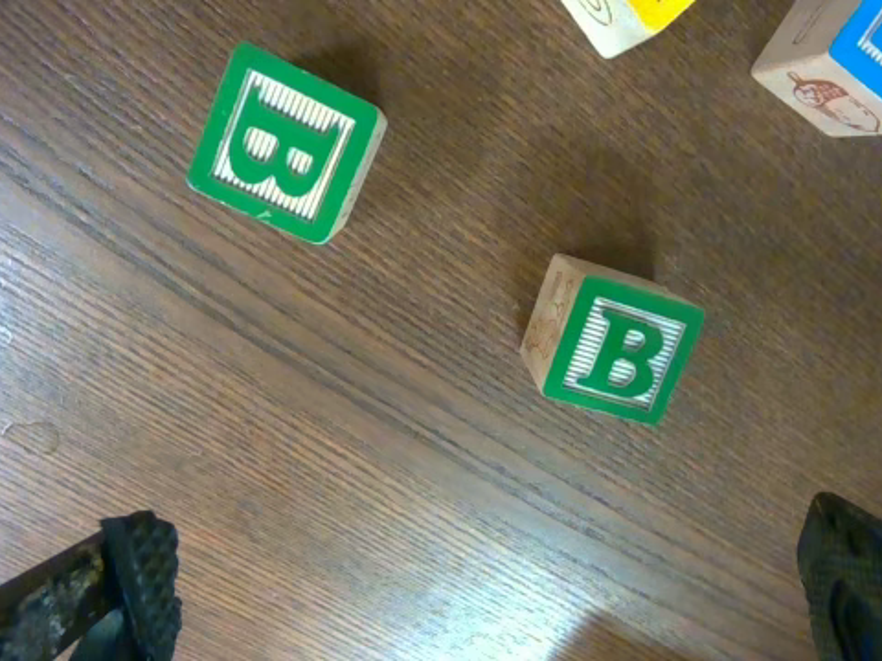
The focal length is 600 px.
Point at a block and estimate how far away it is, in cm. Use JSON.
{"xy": [294, 131], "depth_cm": 11.7}
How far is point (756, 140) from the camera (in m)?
0.15
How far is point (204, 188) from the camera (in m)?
0.12
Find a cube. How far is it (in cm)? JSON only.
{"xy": [870, 63], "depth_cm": 12.1}
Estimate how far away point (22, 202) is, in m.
0.14
